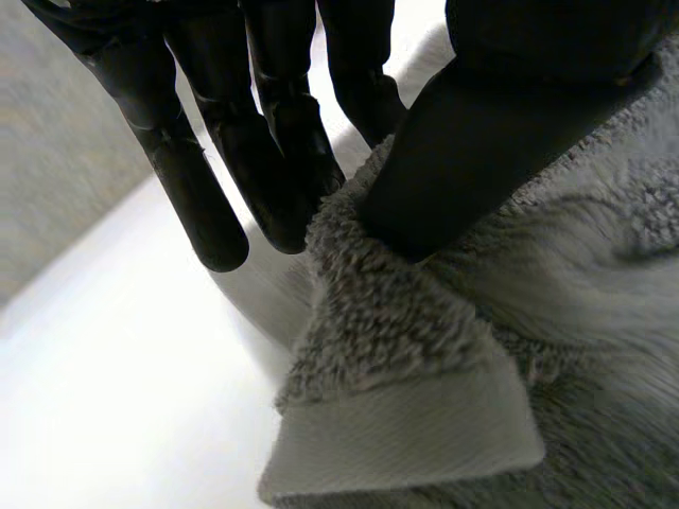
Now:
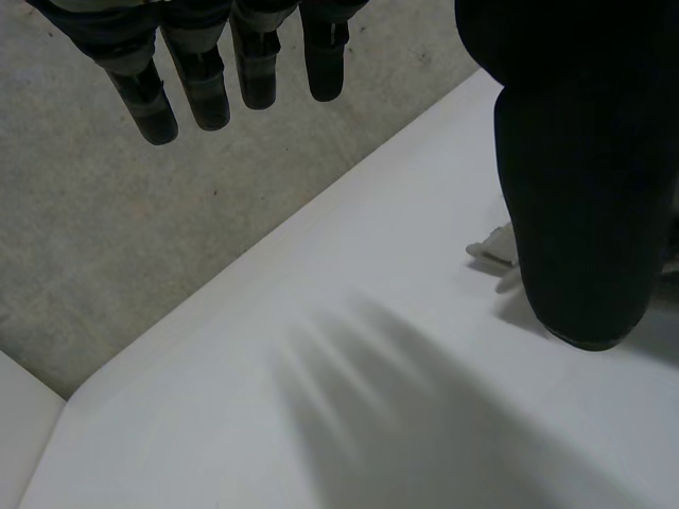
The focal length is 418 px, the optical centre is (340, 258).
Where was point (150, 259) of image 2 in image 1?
[48, 178]
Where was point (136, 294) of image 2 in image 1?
[37, 219]
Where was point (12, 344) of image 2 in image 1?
out of view
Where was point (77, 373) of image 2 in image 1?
out of view
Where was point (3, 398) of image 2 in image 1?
out of view
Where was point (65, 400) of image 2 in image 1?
out of view
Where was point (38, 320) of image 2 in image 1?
out of view
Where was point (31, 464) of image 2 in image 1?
out of view
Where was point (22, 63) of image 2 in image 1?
out of view
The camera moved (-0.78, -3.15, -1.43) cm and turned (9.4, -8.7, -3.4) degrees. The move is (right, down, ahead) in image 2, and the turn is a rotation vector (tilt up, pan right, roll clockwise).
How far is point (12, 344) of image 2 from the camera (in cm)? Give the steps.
In image 1: out of view, so can't triangulate
Depth by eye ≈ 57.3 cm
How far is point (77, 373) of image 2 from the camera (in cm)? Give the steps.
In image 1: out of view, so can't triangulate
Depth by eye ≈ 61.0 cm
